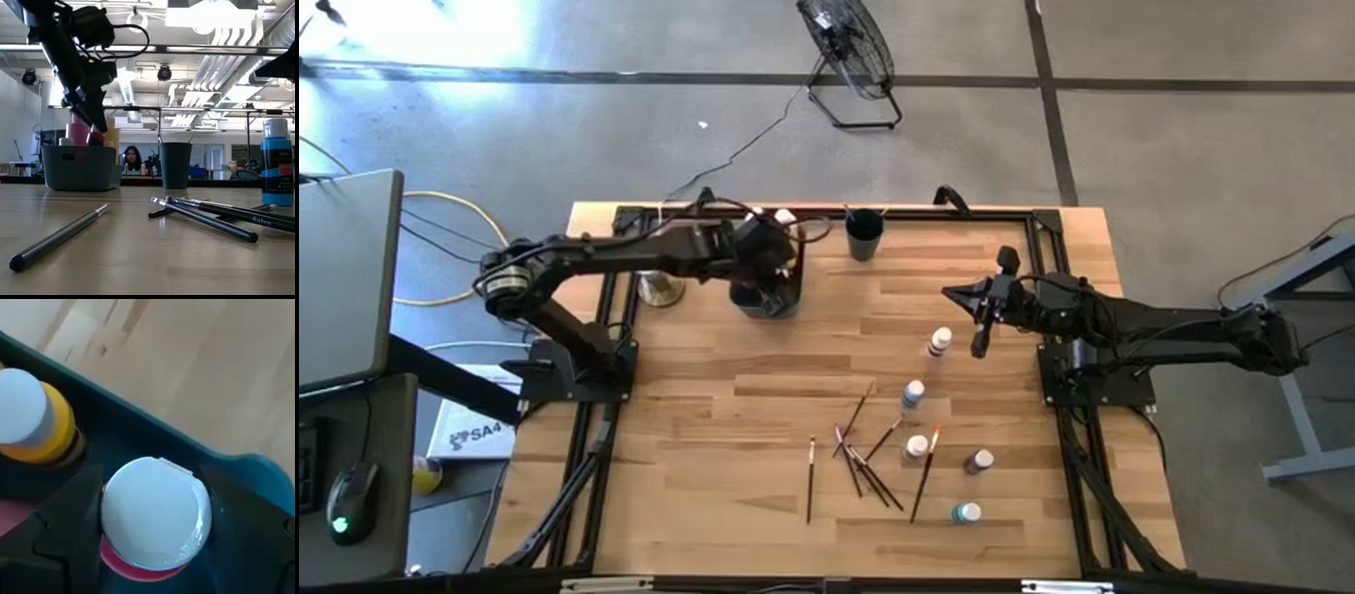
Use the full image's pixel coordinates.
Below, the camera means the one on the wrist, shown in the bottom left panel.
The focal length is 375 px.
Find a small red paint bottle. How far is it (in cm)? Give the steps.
Location: (152, 517)
Opposite edges: (154, 582), (157, 458)
Apparent size = sqrt((157 - 154)**2 + (582 - 458)**2) = 124 px
Physical size ~ 3.0 cm
Depth = focal length * physical size / apparent size = 375 * 3.0 / 124 = 9.1 cm
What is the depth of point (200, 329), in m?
0.237
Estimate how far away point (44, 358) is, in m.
0.185
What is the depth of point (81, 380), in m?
0.181
